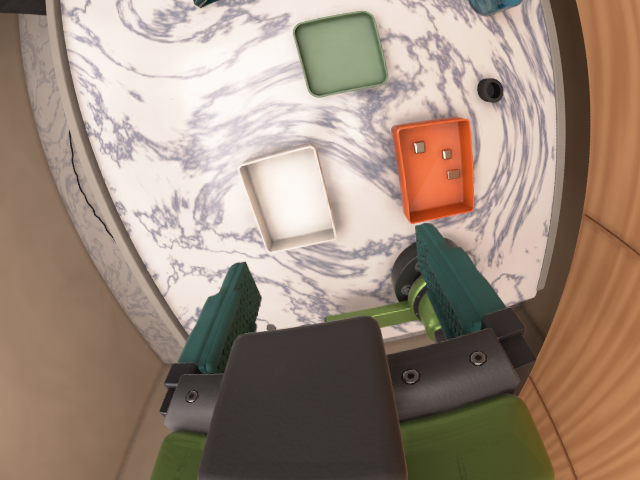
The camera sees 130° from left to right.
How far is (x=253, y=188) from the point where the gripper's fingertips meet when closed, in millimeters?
373

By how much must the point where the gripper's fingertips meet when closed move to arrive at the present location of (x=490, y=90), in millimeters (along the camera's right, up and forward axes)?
(300, 284, 239)

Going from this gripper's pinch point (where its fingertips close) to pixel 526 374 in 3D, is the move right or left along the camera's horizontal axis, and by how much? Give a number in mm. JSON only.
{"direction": "right", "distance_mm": 55}

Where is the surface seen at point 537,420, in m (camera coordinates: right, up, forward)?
(0.731, -0.607, 0.611)

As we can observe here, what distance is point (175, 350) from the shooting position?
1917 millimetres

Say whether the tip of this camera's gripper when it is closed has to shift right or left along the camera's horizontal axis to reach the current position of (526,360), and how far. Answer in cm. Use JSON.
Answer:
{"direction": "right", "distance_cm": 5.2}

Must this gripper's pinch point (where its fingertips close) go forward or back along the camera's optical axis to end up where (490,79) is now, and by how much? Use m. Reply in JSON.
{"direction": "forward", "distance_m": 0.211}

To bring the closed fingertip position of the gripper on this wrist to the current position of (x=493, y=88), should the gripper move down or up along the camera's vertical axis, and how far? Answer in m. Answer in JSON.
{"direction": "up", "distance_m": 0.288}

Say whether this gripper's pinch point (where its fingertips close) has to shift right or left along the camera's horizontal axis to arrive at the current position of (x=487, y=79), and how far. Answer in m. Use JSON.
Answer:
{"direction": "right", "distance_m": 0.280}

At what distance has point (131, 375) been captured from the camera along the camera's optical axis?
160.5 centimetres

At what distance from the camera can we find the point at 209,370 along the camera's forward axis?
92 millimetres

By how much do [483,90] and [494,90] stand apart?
4.2cm

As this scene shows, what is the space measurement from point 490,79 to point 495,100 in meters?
0.039

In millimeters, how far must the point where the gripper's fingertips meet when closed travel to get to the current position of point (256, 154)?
371

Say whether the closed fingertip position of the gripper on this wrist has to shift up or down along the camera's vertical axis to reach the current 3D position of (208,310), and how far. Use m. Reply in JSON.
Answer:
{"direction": "down", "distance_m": 0.019}

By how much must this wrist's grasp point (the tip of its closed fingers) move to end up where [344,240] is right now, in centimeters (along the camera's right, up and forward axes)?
(4.0, 1.3, 39.1)

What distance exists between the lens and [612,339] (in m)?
0.337

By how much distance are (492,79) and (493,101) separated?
40mm

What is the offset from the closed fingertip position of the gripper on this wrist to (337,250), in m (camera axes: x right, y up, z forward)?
(0.027, -0.007, 0.402)

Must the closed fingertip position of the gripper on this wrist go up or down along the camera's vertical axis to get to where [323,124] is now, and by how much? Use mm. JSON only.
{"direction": "up", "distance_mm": 206}
